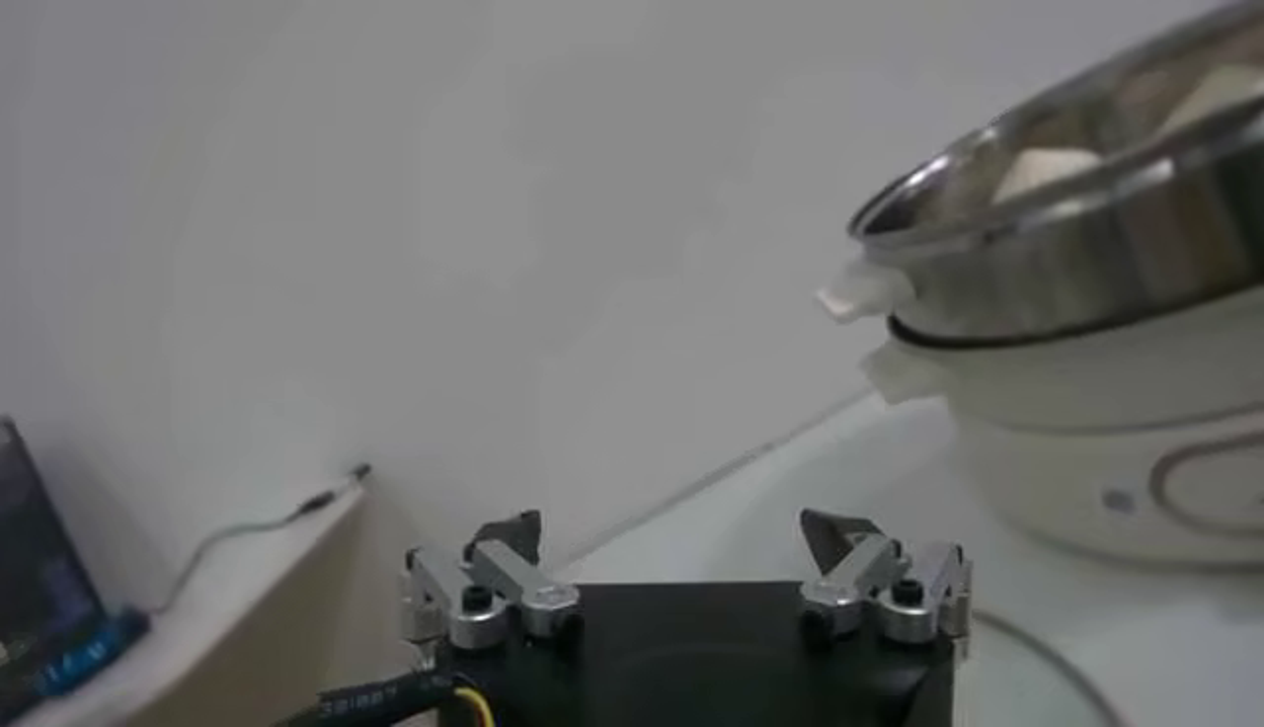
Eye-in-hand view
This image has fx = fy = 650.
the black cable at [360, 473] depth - 748 mm.
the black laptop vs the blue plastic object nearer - The blue plastic object.
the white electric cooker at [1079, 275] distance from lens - 290 mm.
